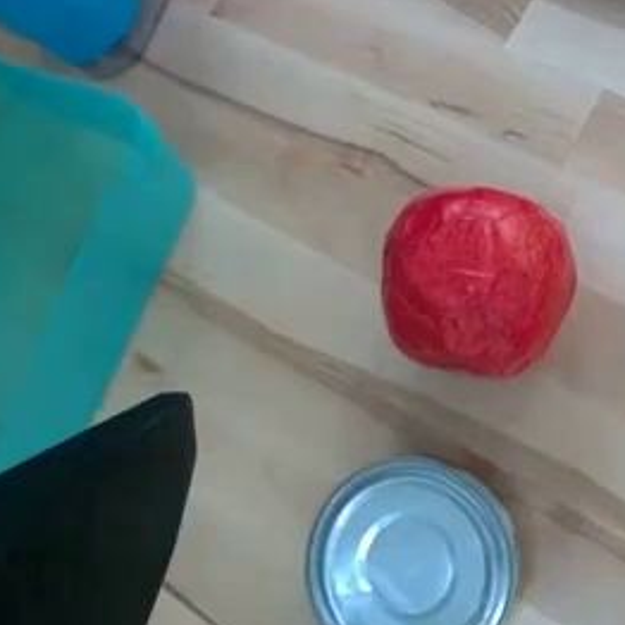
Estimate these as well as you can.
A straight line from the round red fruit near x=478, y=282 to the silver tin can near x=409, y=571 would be 12 cm long.
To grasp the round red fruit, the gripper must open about 7 cm.
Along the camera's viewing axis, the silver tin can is 31 cm out.
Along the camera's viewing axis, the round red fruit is 28 cm out.
